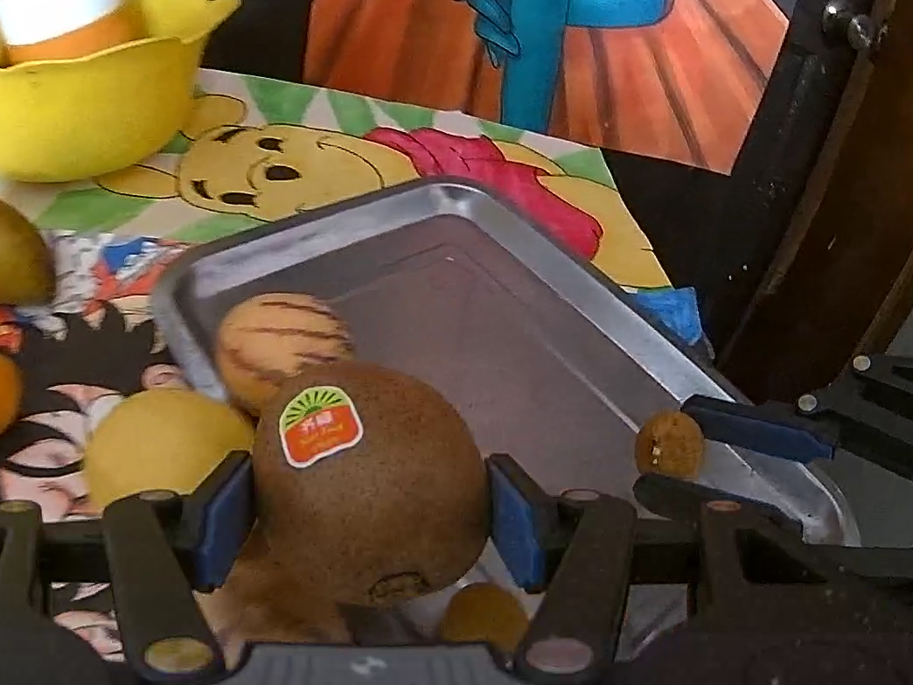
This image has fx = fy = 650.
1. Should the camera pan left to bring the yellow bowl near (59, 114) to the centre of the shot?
Yes
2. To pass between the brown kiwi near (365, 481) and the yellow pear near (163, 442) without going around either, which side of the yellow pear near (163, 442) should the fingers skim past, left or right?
Right
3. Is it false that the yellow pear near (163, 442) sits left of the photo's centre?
No
